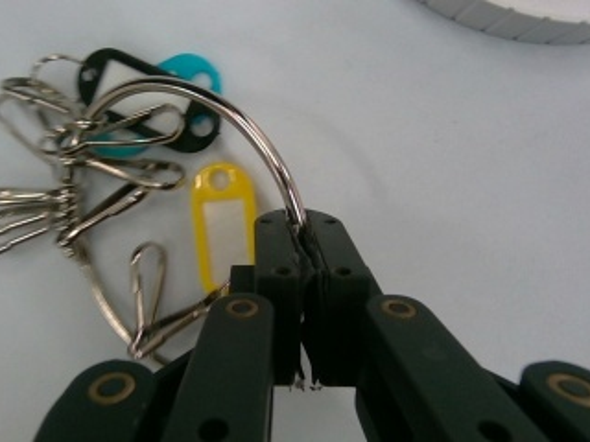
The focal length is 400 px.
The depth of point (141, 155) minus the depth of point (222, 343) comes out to 67 millimetres.
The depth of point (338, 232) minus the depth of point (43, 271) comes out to -37 millimetres.
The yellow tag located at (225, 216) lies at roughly 130 millimetres from the camera.
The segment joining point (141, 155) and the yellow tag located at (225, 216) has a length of 35 millimetres.
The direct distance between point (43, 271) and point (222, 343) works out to 105 millimetres.
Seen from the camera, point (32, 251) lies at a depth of 132 millimetres.
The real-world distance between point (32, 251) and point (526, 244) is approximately 168 millimetres.
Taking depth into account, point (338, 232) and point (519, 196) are 76 millimetres apart.
